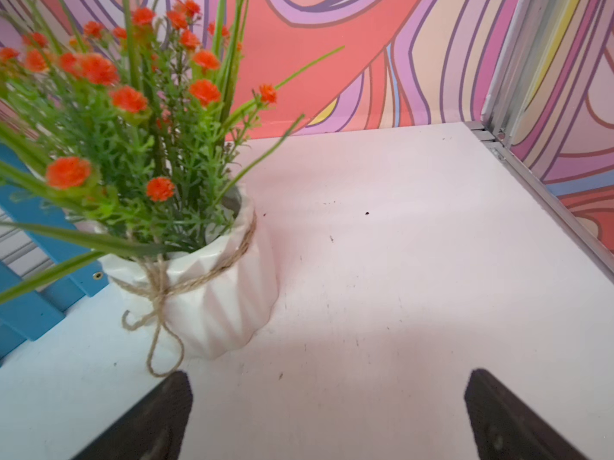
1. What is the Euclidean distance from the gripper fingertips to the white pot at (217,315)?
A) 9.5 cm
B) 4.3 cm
A
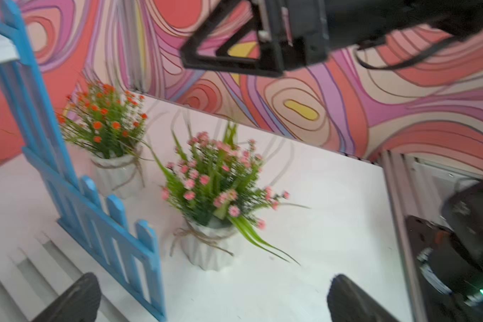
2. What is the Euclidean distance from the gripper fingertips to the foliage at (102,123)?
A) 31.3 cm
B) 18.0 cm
A
